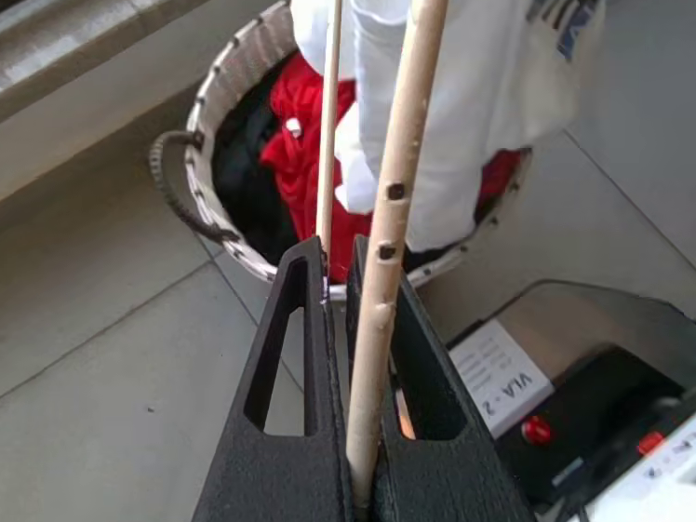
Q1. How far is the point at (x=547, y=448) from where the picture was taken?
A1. 0.643m.

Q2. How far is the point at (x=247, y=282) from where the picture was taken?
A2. 0.941m.

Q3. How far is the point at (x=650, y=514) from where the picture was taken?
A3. 0.365m.

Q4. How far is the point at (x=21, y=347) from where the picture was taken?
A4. 0.891m.

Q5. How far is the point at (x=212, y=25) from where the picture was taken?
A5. 0.859m.

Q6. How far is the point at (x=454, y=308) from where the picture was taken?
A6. 0.951m.

